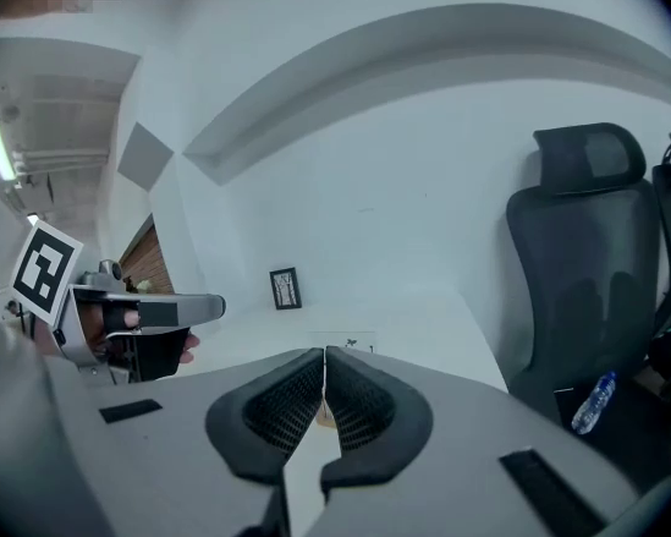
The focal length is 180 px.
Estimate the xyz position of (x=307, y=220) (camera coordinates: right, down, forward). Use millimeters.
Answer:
(-93, -158, 595)

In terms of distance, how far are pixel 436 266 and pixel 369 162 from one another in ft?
1.156

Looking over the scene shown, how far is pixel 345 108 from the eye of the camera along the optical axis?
0.441 metres

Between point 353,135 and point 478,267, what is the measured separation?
519mm

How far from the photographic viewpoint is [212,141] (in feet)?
1.772

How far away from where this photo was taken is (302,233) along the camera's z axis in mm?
616

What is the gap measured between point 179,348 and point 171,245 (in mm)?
791

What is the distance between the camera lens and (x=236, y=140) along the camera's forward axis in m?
0.592

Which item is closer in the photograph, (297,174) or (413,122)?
(413,122)

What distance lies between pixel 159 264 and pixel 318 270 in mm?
1531

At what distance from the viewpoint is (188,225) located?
1.839ft

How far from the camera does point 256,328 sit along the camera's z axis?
57.9cm

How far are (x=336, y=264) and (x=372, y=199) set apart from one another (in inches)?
9.16

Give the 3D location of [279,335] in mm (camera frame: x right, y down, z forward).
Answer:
(-163, 198, 514)

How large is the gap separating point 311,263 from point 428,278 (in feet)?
1.250

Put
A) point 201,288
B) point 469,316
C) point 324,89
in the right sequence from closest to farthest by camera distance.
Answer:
point 469,316 < point 324,89 < point 201,288

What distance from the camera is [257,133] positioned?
1.827 feet

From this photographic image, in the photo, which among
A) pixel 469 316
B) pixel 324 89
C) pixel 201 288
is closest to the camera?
pixel 469 316

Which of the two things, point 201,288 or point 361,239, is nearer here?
point 361,239

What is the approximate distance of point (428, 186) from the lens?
1.450 ft

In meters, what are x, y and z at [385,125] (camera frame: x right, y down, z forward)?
(0.144, -0.396, 0.426)

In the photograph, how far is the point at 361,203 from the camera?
20.46 inches

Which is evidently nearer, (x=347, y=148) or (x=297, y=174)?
(x=347, y=148)
